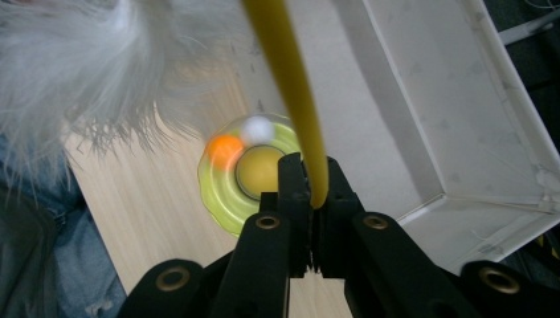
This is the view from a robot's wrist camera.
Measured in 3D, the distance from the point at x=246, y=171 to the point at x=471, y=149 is 407 millimeters.
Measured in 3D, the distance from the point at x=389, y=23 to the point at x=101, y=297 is 632 millimeters.
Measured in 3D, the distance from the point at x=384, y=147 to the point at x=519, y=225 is 212 millimeters.
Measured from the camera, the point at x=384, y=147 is 495 millimeters away.
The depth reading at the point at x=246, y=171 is 171 millimeters.
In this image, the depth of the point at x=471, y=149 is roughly 433 millimeters.
